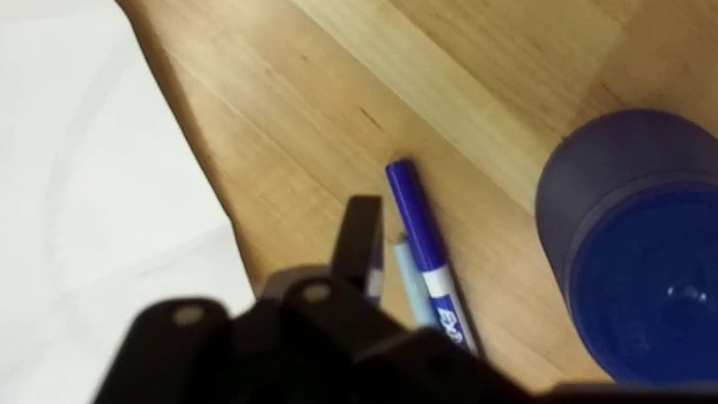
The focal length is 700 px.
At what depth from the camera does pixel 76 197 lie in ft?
1.094

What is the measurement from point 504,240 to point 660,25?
0.106 meters

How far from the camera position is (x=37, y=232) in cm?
34.3

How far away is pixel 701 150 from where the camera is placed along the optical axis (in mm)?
220

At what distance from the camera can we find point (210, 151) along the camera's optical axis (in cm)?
31.3

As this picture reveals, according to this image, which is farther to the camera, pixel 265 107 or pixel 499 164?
pixel 265 107

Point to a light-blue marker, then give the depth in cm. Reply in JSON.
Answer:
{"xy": [411, 281], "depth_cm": 29.2}

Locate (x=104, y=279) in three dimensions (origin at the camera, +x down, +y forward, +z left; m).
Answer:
(0.034, 0.339, 0.114)

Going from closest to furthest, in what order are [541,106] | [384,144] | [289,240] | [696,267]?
1. [696,267]
2. [541,106]
3. [384,144]
4. [289,240]

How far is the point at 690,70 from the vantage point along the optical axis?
0.253m

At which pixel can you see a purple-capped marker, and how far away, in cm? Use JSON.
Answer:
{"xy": [421, 213], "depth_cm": 28.4}

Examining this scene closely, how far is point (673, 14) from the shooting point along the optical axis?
25.0 cm

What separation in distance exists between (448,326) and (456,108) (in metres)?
0.090

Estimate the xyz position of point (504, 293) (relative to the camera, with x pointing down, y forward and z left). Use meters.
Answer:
(0.039, 0.291, -0.061)

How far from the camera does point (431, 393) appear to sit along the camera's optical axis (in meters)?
0.086

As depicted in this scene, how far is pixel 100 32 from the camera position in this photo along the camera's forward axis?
0.309 meters

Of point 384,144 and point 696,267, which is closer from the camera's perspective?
point 696,267

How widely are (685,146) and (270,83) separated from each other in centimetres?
16.8

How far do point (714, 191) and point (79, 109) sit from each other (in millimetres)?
264
